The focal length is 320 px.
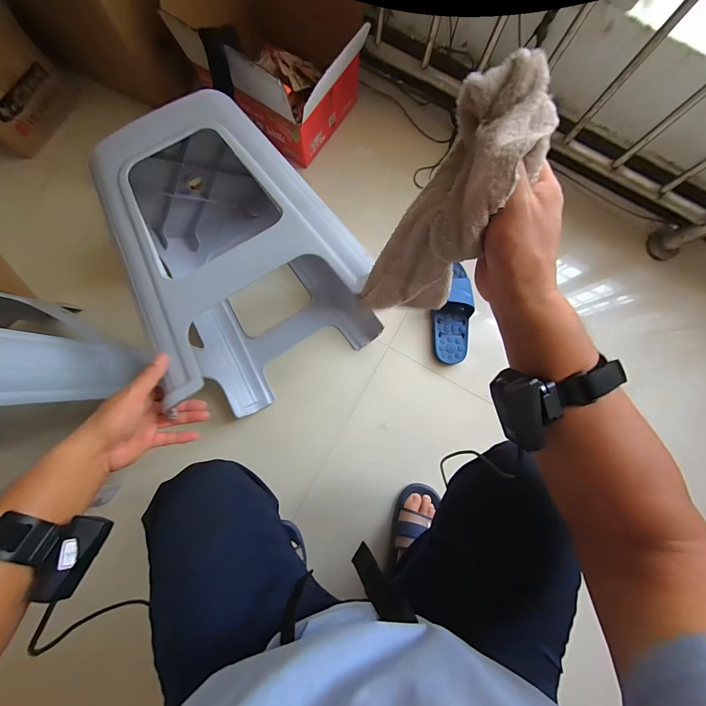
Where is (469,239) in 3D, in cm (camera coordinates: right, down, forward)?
(9.8, -9.5, 26.6)

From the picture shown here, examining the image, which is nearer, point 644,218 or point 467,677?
point 467,677

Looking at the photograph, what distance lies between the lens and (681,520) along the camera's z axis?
0.240m

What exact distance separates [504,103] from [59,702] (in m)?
0.925

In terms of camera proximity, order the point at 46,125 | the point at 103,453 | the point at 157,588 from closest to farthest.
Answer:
the point at 103,453, the point at 157,588, the point at 46,125

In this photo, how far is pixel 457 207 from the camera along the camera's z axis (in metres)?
0.262

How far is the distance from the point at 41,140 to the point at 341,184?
32.92 inches

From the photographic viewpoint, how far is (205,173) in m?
0.690

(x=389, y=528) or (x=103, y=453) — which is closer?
(x=103, y=453)

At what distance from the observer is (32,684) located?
1.493 feet

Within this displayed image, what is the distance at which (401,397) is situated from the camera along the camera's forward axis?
0.793 m

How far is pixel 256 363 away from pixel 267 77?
0.598 m

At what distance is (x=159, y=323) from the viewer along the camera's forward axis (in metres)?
0.442

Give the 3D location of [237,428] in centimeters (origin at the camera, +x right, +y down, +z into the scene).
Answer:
(-27.8, 18.1, 76.1)

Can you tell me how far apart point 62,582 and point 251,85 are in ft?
2.877

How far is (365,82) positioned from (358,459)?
1070mm

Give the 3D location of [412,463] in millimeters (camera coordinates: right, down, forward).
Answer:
(145, 269, 775)

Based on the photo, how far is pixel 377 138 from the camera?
102.8cm

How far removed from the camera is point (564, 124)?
0.754 metres

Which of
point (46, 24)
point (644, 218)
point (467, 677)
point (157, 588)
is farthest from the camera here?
point (644, 218)

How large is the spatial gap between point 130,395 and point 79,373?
0.693 feet

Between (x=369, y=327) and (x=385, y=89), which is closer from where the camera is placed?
(x=369, y=327)

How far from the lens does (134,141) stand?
52.8cm
